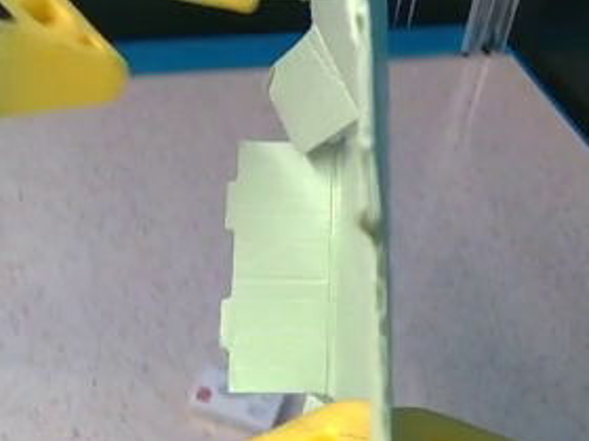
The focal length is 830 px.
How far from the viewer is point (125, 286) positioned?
2.032 ft

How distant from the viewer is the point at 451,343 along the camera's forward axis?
23.96 inches

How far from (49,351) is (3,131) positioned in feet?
0.806

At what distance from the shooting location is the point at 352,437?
0.275 ft

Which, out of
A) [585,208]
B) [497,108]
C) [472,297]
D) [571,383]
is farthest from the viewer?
[497,108]

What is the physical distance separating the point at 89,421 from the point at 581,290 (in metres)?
0.386

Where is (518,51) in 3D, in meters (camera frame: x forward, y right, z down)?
(0.946, 0.266, -0.201)

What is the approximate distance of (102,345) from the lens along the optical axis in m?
0.580

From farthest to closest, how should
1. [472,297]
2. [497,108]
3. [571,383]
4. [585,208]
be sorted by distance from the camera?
1. [497,108]
2. [585,208]
3. [472,297]
4. [571,383]

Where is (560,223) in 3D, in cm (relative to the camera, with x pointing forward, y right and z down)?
(71.7, 23.7, 0.3)

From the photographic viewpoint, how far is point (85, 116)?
75.9 centimetres

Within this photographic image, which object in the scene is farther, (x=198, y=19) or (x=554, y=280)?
(x=198, y=19)

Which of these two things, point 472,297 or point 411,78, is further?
point 411,78

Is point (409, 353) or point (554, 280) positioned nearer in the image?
point (409, 353)

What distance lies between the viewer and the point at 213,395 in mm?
544

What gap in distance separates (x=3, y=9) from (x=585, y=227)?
0.599 m

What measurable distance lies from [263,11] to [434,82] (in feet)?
0.663

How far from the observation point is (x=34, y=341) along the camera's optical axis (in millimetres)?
578

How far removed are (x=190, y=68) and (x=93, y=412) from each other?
1.347 ft

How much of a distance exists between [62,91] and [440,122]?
0.609m

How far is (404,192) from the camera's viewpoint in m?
0.727

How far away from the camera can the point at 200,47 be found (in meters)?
0.876

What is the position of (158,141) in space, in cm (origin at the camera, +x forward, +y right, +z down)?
(74.5, -12.0, -7.2)
